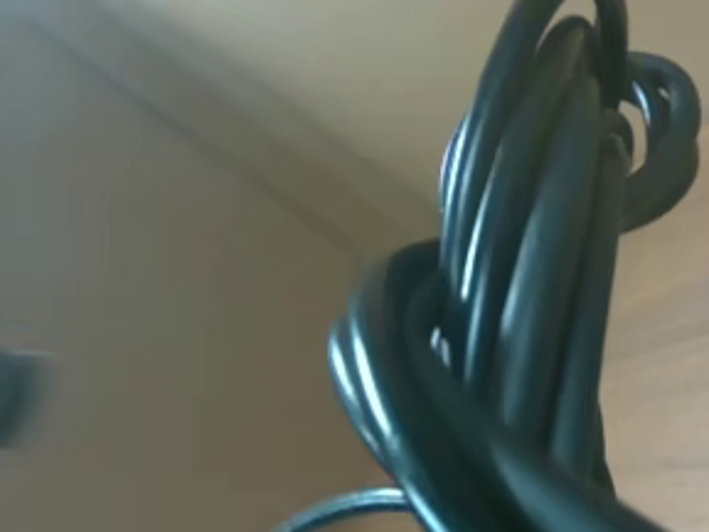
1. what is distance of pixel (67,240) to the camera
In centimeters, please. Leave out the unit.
97.8
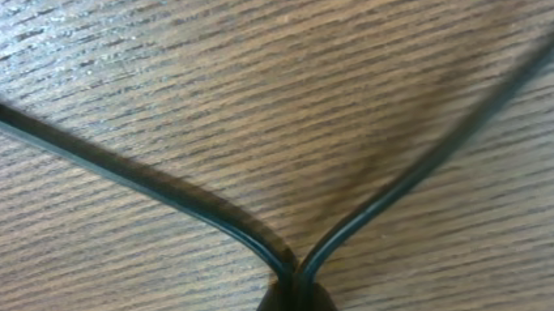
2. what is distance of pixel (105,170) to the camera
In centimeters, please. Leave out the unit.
8.4
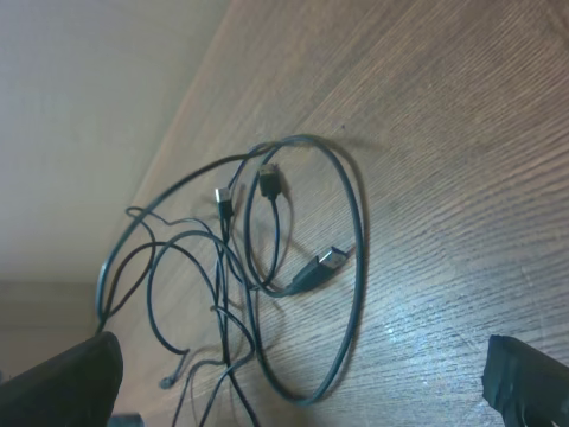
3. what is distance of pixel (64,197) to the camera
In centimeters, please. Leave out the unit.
72.5
